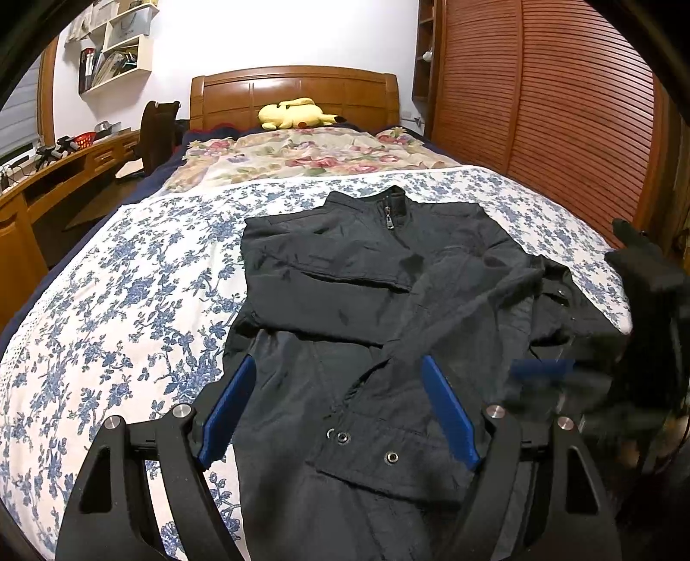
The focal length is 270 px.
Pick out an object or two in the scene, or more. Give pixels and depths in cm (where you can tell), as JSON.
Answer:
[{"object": "dark chair", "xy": [158, 130], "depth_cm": 81.5}, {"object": "yellow plush toy", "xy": [296, 113], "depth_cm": 125.9}, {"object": "wooden desk", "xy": [65, 168]}, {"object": "rose-patterned quilt", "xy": [302, 156], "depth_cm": 95.0}, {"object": "slatted wooden wardrobe", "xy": [539, 108]}, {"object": "black jacket", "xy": [367, 311], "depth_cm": 26.7}]

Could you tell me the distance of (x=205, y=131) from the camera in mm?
1179

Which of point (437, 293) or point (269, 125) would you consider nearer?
point (437, 293)

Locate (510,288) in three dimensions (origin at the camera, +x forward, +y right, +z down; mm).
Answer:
(263, 200, -1)

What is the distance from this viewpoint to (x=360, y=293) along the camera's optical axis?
0.938ft

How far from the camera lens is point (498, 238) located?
404mm

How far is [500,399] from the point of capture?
0.18 m

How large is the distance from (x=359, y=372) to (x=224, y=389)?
142 millimetres

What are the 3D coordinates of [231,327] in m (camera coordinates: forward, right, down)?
(0.236, -0.101, 0.036)

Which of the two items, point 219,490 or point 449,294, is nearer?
point 219,490

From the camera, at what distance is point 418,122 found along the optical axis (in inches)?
64.07

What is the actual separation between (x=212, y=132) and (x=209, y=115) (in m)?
0.20

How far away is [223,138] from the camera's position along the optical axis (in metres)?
1.19

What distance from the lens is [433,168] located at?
2.490ft

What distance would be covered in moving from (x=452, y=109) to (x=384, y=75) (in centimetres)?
63.5

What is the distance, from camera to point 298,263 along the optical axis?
319 mm

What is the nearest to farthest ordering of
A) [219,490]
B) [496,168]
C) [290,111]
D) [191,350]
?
1. [219,490]
2. [191,350]
3. [496,168]
4. [290,111]

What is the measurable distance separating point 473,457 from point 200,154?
1.35 meters
